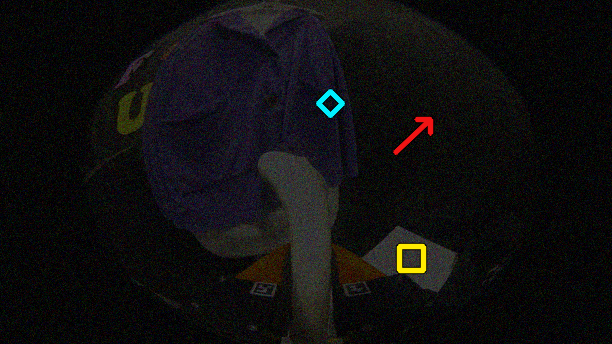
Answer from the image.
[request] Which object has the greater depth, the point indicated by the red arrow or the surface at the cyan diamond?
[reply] The point indicated by the red arrow
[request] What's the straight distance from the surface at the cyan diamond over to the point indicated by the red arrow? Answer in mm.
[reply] Approximately 447 millimetres
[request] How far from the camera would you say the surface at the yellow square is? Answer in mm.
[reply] Approximately 462 millimetres
